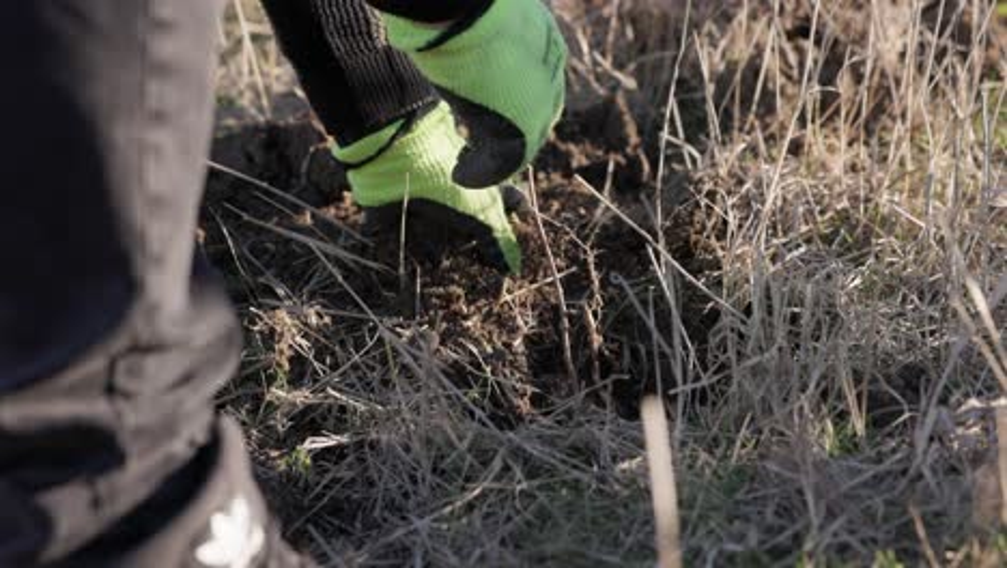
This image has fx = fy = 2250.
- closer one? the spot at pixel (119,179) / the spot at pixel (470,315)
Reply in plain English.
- The spot at pixel (119,179) is nearer.
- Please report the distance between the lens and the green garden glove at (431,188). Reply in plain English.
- 1.41 m, roughly.
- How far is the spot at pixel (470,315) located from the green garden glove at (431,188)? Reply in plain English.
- Straight line: 0.10 m.
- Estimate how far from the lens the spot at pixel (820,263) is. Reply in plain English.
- Close to 1.37 m.
